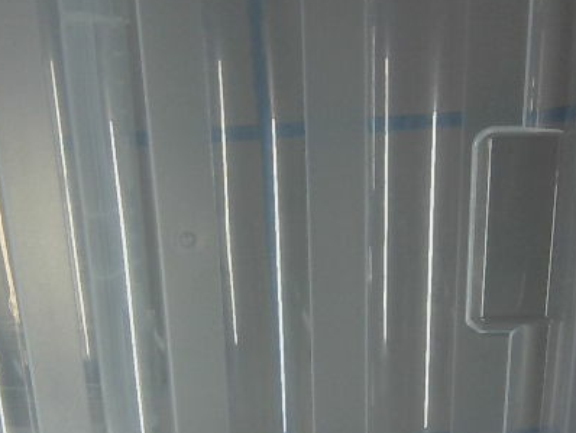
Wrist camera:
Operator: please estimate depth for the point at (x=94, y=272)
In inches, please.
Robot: 16.2 in
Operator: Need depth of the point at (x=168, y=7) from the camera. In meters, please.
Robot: 0.378 m
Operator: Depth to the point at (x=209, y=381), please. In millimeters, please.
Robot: 421 mm
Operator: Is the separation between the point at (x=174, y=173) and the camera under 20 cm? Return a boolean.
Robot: False
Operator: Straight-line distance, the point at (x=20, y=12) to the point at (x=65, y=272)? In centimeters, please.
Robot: 14.7 cm
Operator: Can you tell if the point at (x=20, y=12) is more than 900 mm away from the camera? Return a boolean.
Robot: False
